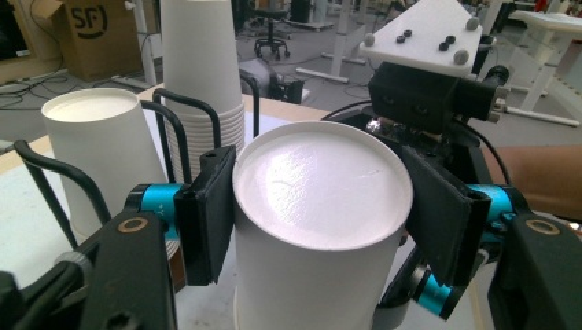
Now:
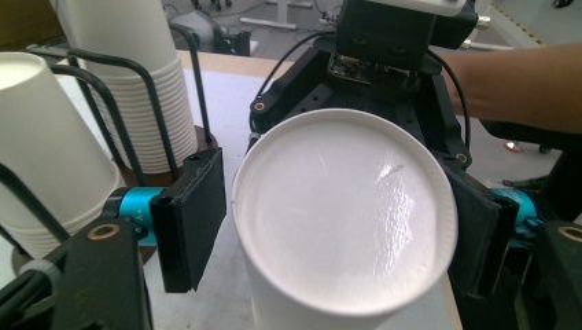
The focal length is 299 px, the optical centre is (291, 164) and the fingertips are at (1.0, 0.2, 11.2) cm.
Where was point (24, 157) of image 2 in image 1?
[105, 174]
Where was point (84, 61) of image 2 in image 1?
[166, 99]
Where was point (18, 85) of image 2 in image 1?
[115, 117]
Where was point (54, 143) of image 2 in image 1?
[130, 166]
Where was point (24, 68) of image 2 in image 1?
[122, 102]
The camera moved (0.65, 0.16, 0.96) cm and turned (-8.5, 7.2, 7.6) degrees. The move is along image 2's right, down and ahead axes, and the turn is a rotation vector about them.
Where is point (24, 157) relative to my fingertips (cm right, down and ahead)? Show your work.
In image 1: (105, 174)
Lens distortion: small
With the camera's turn undone = (105, 174) rotated by (8.5, -7.2, -7.6) degrees = (49, 158)
Parallax in x = 49 - 24 = 25 px
Pixels from centre = 49 - 291 = -242 px
Depth = (focal length × move right - pixels from centre × move ahead) / parallax = (299 × 0.65 - (-242) × 0.96) / 25 = (194.35 - (-232.32)) / 25 = 426.67 / 25 = 17.1 cm
Right of the camera ≈ -15.5 cm
Down from the camera ≈ -0.4 cm
Offset = (right, down, depth) - fingertips = (-15.5, -0.4, 17.1) - (1.0, 0.2, 11.2) = (-16.5, -0.6, 5.9) cm
Would the fingertips close on that exact spot? no
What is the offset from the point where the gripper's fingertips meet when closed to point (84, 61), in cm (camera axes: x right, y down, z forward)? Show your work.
In image 1: (166, 99)
Lens distortion: small, but the shift is too small to rely on once the turn is undone
Estimated depth ≈ 22.3 cm
Right of the camera ≈ -15.6 cm
Down from the camera ≈ -7.8 cm
Offset = (right, down, depth) - fingertips = (-15.6, -7.8, 22.3) - (1.0, 0.2, 11.2) = (-16.6, -8.0, 11.1) cm
Would the fingertips close on that exact spot? no
